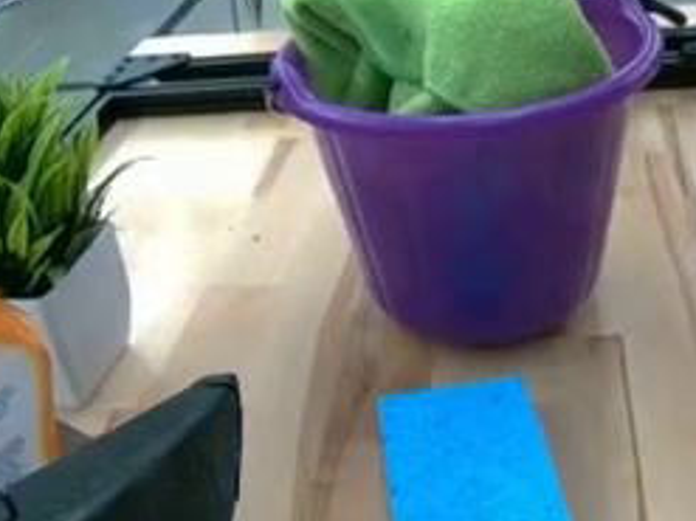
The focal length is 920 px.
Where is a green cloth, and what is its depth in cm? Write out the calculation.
Pixel: (426, 35)
Endpoints: (307, 60), (578, 7)
Apparent span = sqrt((578 - 307)**2 + (60 - 7)**2) = 276 px
Real span ~ 12.0 cm
Depth = focal length * real span / apparent span = 920 * 12.0 / 276 = 40.0 cm
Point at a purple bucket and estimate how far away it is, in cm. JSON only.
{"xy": [471, 190], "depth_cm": 35.3}
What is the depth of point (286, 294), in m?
0.48
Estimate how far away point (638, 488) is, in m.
0.35
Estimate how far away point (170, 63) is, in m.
0.74
